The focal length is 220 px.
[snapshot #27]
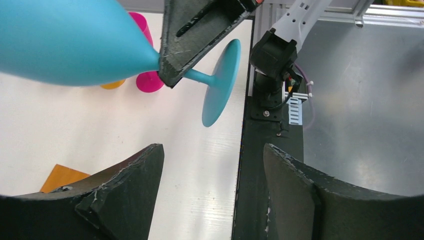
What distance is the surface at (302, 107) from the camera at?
~515 mm
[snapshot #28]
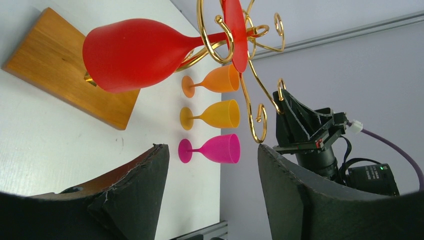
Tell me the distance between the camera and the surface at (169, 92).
~633 mm
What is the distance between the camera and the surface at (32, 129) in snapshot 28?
~329 mm
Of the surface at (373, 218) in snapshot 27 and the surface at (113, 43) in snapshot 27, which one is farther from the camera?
the surface at (113, 43) in snapshot 27
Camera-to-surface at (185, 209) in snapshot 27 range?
~415 mm
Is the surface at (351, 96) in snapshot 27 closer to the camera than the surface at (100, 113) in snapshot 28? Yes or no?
no
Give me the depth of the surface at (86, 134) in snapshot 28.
~404 mm
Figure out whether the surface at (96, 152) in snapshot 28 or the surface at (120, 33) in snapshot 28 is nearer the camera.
the surface at (120, 33) in snapshot 28
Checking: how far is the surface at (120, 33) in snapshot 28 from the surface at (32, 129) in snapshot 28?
~223 mm
